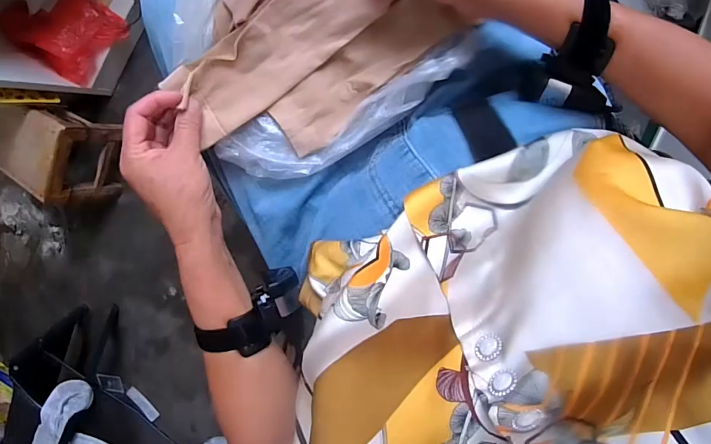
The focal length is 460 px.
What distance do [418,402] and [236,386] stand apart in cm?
19.6

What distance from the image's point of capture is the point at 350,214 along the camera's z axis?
1.172 feet

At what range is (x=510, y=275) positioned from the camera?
0.238 metres

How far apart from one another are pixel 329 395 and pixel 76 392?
0.959 meters

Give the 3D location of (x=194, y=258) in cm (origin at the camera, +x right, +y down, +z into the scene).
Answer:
(-12.7, 3.1, 34.7)

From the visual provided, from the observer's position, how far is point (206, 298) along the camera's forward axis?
13.91 inches

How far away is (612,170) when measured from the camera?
219 mm

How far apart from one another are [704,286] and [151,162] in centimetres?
37.4

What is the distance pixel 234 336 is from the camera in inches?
14.38

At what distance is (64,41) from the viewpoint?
0.902 metres

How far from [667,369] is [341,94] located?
13.07 inches

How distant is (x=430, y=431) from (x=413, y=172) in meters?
0.179

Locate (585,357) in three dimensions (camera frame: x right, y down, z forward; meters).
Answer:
(0.110, 0.066, 0.191)

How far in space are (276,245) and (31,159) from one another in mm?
851

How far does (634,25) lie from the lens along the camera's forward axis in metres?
0.246

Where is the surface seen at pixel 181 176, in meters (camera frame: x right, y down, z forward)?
(-0.136, -0.034, 0.337)

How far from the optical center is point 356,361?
0.861ft

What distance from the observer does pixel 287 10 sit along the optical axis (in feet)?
1.184
